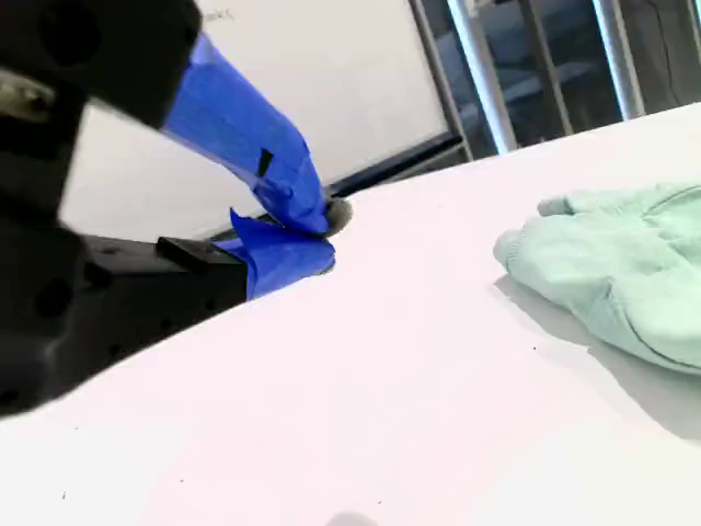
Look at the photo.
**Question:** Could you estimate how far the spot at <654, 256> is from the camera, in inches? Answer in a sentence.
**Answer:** The distance between the lens and the spot at <654, 256> is 6.5 inches.

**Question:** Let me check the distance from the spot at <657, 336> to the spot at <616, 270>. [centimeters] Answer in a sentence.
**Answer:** The 3D distance between the spot at <657, 336> and the spot at <616, 270> comes to 4.2 centimeters.

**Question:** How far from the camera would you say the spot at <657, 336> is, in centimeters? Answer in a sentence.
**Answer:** The z-distance from the camera to the spot at <657, 336> is 12.6 centimeters.

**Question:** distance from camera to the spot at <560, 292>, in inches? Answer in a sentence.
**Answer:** Looking through the camera, the spot at <560, 292> is about 6.7 inches away.

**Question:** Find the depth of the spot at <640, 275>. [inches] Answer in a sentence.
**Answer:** Relative to the camera, the spot at <640, 275> sits at a depth of 6.2 inches.

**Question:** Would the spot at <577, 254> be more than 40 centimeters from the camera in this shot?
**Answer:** Nope

